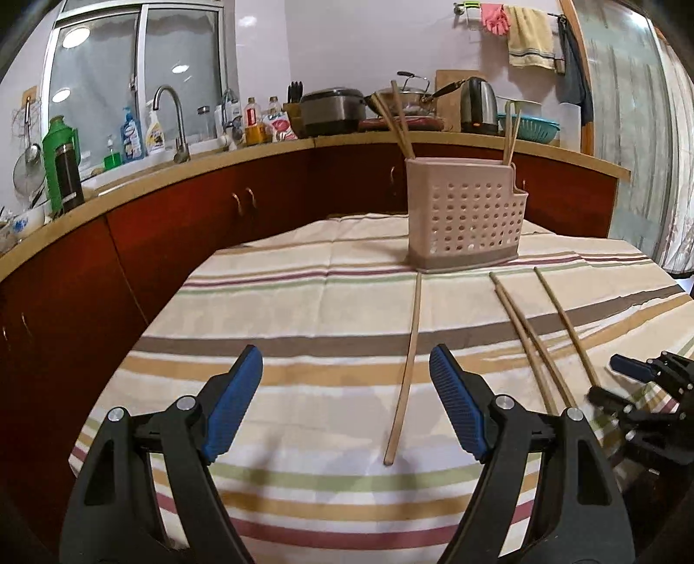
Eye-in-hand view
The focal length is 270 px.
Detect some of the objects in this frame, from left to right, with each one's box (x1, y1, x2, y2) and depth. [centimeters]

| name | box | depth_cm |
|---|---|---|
| metal faucet | [152, 85, 190, 164] | 86.4 |
| rice cooker | [300, 87, 366, 137] | 97.2 |
| wooden chopstick | [373, 92, 409, 158] | 29.2 |
| wooden chopstick | [383, 272, 422, 466] | 15.8 |
| pink plastic basket | [406, 157, 527, 272] | 30.9 |
| electric kettle | [461, 77, 498, 135] | 70.0 |
| wooden chopstick | [490, 272, 577, 407] | 18.9 |
| wooden chopstick | [495, 285, 558, 415] | 15.4 |
| teal plastic basket | [498, 112, 560, 144] | 70.4 |

